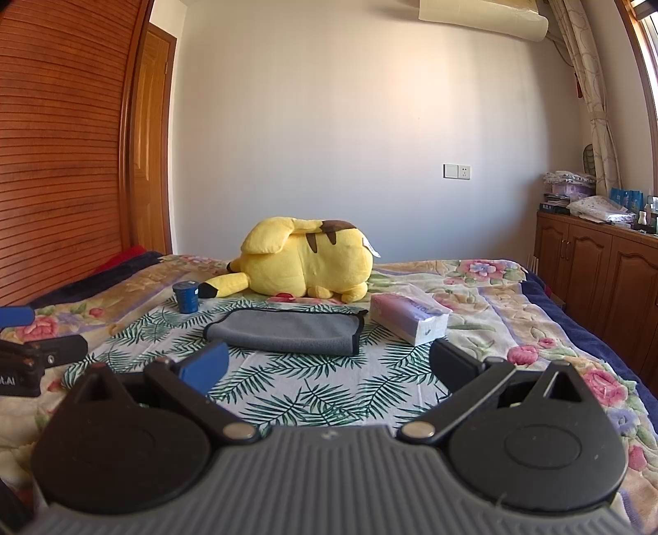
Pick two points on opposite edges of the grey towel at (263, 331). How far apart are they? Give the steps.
Actual size: about 29.9 cm
Edges: (204, 330), (360, 333)
Size in the image = sqrt((360 - 204)^2 + (333 - 330)^2) = 156 px
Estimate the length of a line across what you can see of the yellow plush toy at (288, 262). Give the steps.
Actual size: about 21.6 cm
Edges: (288, 293), (290, 217)
Size in the image = sqrt((290 - 288)^2 + (293 - 217)^2) = 76 px
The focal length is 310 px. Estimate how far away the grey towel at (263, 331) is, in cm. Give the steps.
Distance = focal length * actual size / size in the image = 310 * 29.9 / 156 = 59.4 cm
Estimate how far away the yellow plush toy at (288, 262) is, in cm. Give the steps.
Distance = focal length * actual size / size in the image = 310 * 21.6 / 76 = 88.1 cm
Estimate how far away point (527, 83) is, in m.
1.412
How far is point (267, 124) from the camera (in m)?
1.747
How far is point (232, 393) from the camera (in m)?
0.397
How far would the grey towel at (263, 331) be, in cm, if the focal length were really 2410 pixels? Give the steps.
Distance = focal length * actual size / size in the image = 2410 * 29.9 / 156 = 461.9 cm
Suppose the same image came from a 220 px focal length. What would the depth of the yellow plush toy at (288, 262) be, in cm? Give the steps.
Distance = focal length * actual size / size in the image = 220 * 21.6 / 76 = 62.5 cm
